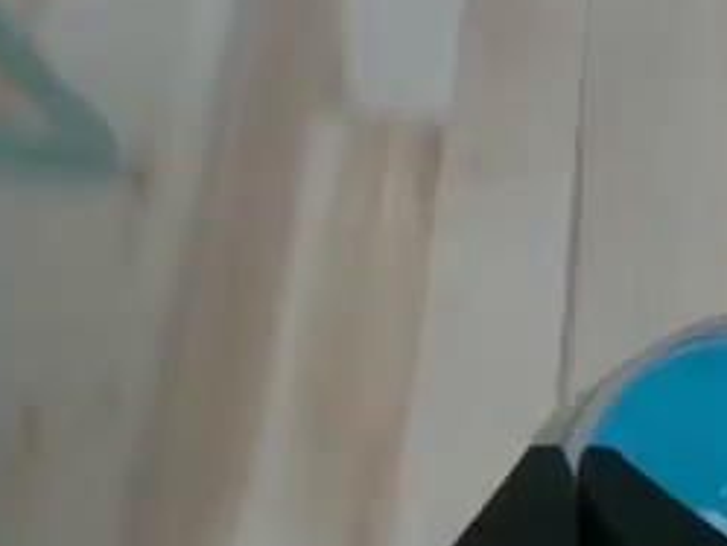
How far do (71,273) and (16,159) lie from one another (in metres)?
0.05

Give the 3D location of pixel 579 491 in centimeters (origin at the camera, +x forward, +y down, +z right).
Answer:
(9.0, 2.1, 2.1)

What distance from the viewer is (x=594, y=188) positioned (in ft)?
1.01

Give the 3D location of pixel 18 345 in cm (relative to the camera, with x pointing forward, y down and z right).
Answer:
(33.1, 2.5, -11.3)

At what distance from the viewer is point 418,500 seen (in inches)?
11.21

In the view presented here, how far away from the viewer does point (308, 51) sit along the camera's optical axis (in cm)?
35.1

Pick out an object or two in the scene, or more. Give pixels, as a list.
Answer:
- blue-bottomed cup (588, 433)

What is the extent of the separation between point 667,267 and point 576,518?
0.23 meters

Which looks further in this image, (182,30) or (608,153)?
(182,30)

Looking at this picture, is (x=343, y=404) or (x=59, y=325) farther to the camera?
(x=59, y=325)

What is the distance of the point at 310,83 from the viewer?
13.62 inches

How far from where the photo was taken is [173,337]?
321 millimetres

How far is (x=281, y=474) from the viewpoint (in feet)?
0.97

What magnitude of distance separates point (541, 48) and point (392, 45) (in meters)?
0.05

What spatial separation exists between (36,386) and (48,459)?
0.99 inches

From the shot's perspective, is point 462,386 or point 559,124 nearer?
point 462,386

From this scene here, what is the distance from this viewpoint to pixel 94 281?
0.33 m

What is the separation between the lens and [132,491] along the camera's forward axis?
0.30 metres
